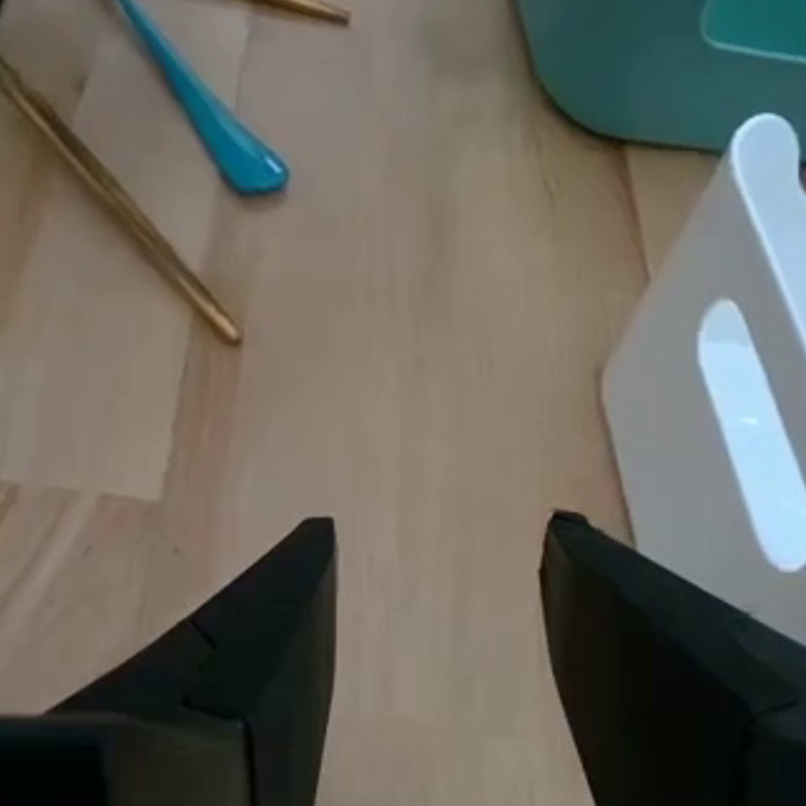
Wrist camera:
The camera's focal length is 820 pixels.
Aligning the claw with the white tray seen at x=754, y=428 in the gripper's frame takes 10 centimetres to the right and 3 centimetres down.
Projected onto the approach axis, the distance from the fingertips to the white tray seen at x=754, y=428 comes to 12 centimetres.
